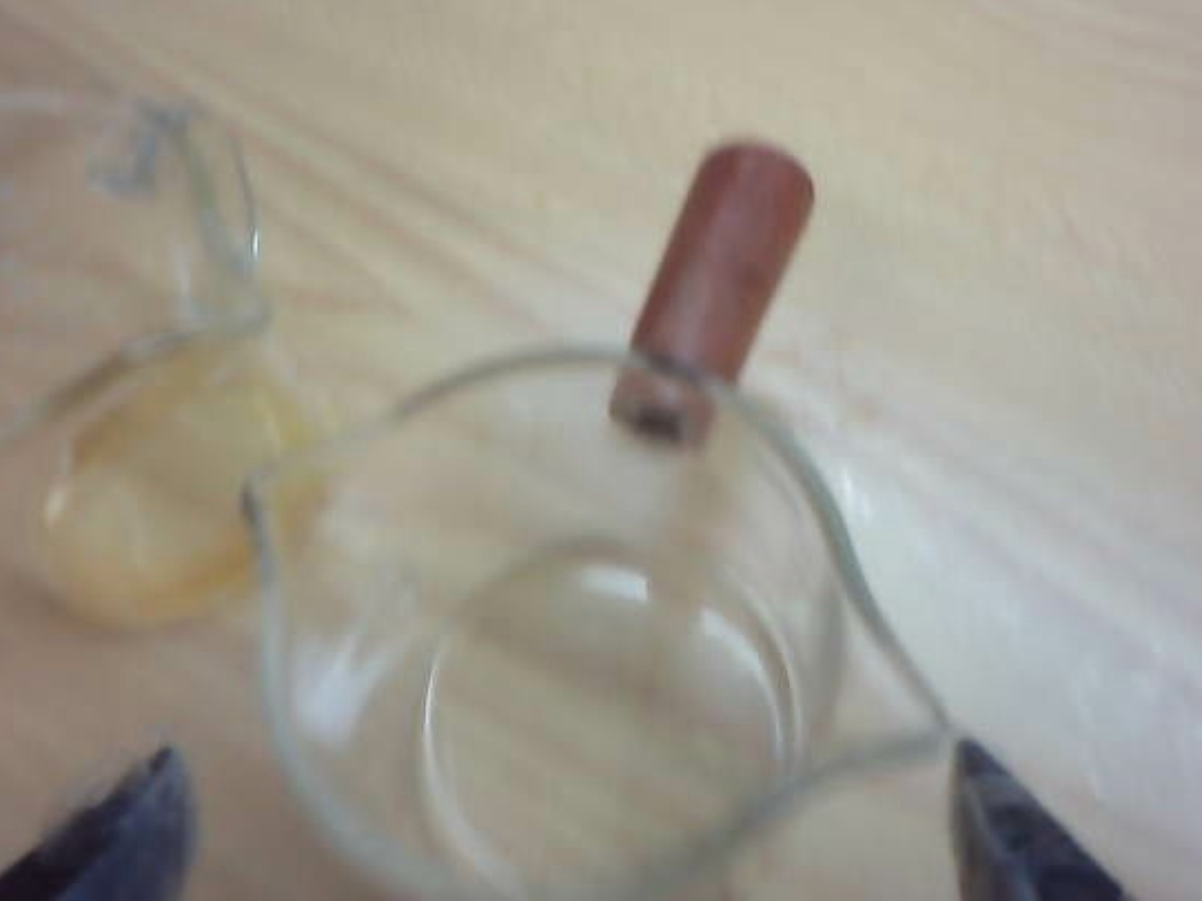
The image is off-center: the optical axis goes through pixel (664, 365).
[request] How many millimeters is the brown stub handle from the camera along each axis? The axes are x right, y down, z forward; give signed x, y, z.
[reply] (12, -23, 140)
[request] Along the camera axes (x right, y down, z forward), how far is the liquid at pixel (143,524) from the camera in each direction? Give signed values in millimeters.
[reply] (-85, 26, 165)
